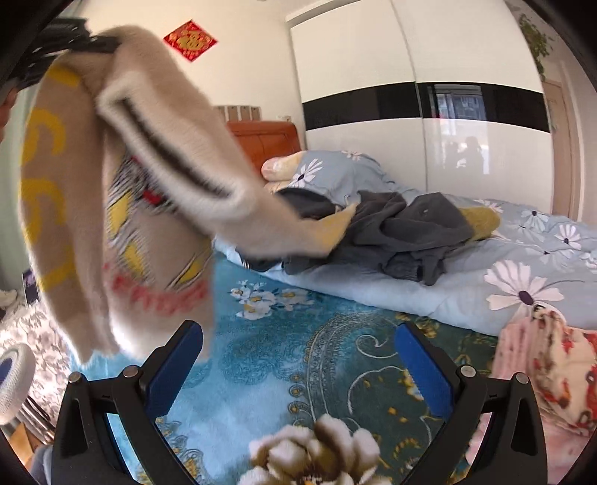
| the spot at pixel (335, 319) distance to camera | 39.4 cm. |
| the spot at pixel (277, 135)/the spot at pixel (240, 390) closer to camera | The spot at pixel (240, 390). |
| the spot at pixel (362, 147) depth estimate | 165.1 cm. |
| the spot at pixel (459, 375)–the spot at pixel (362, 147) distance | 188.3 cm. |
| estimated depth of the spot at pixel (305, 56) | 153.1 cm. |
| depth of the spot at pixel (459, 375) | 5.9 cm. |
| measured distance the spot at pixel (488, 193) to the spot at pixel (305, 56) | 190.7 cm. |
